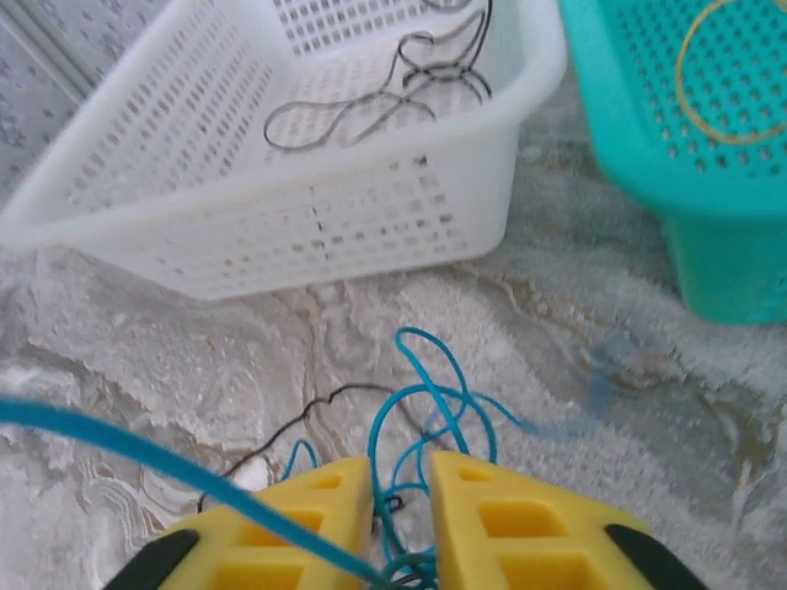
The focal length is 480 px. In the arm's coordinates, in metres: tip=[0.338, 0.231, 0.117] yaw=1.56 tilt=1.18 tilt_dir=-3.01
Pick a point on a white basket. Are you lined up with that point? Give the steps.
White basket: pixel (162, 181)
Where the gripper would land, going straight down: (501, 577)
Offset right in the picture: about -0.169 m
Offset up in the picture: about 0.223 m
Picture right, in the arm's axes = (cos(yaw), sin(yaw)) = (cos(1.56), sin(1.56)) = (0.011, 1.000)
Picture up, in the arm's axes = (-sin(yaw), cos(yaw)) = (-1.000, 0.011)
Move = offset right * picture right + offset up * picture up = -0.169 * (0.011, 1.000) + 0.223 * (-1.000, 0.011) = (-0.225, -0.167) m
Goal = tip + move = (0.338, 0.231) + (-0.225, -0.167) = (0.113, 0.064) m
Length of the move = sqrt((-0.225)^2 + (-0.167)^2) = 0.280 m
Lined up (within 0.02 m)? 0.280 >= 0.02, so no
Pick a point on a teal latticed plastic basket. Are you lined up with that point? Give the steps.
Teal latticed plastic basket: pixel (717, 196)
Where the gripper would land, going straight down: (501, 577)
Offset right in the picture: about 0.074 m
Offset up in the picture: about 0.047 m
Picture right, in the arm's axes = (cos(yaw), sin(yaw)) = (cos(1.56), sin(1.56)) = (0.011, 1.000)
Picture up, in the arm's axes = (-sin(yaw), cos(yaw)) = (-1.000, 0.011)
Move = offset right * picture right + offset up * picture up = 0.074 * (0.011, 1.000) + 0.047 * (-1.000, 0.011) = (-0.046, 0.075) m
Goal = tip + move = (0.338, 0.231) + (-0.046, 0.075) = (0.292, 0.306) m
Length of the move = sqrt((-0.046)^2 + 0.075^2) = 0.088 m
Lined up (within 0.02 m)? 0.088 >= 0.02, so no
